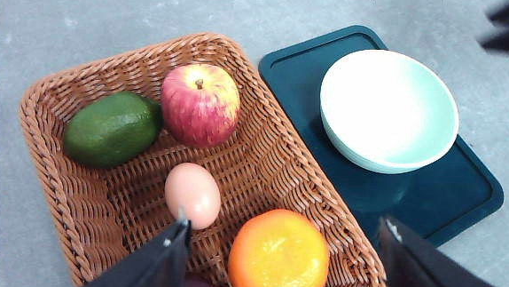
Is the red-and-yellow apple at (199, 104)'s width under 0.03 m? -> No
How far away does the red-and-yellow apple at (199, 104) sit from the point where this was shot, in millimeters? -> 339 mm.
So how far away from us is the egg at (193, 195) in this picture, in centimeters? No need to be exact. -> Close to 33 cm.
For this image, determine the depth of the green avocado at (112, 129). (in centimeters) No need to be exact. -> The green avocado at (112, 129) sits about 34 cm away.
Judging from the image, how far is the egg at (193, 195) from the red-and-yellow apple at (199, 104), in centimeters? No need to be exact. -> Best guess: 8 cm.
